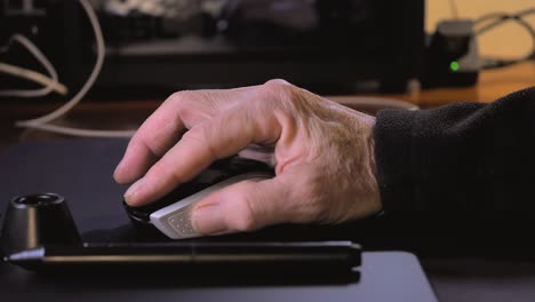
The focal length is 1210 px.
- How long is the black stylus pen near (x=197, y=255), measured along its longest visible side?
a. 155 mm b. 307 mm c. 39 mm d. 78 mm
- a.
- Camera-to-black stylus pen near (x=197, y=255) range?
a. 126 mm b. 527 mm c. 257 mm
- b.
